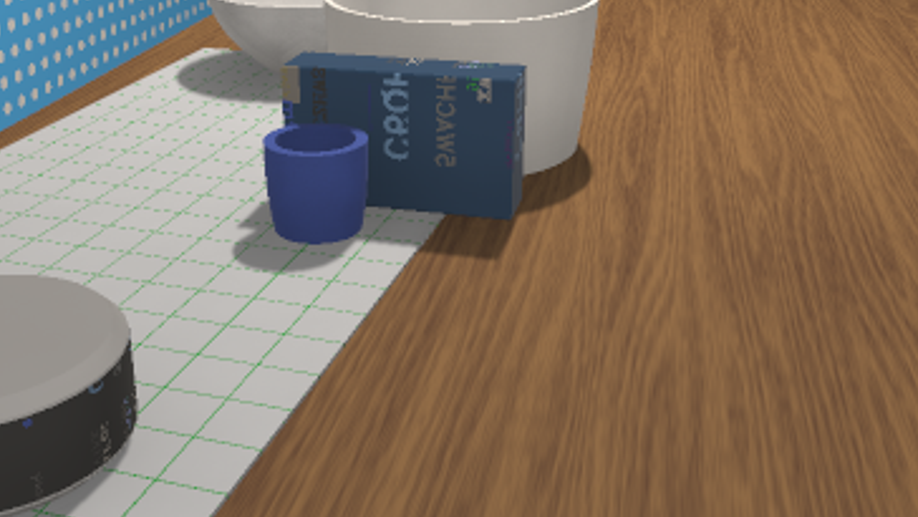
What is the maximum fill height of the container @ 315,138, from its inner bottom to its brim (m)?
0.034 meters

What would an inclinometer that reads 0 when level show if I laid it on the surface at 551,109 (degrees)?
84 degrees

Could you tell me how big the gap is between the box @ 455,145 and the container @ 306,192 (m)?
0.005 meters

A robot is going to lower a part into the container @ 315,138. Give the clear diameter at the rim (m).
0.033 meters

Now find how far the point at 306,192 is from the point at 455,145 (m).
0.068 meters

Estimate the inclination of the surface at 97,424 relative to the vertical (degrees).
0 degrees

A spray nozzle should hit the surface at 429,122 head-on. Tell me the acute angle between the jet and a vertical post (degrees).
90 degrees

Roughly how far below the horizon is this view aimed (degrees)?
24 degrees

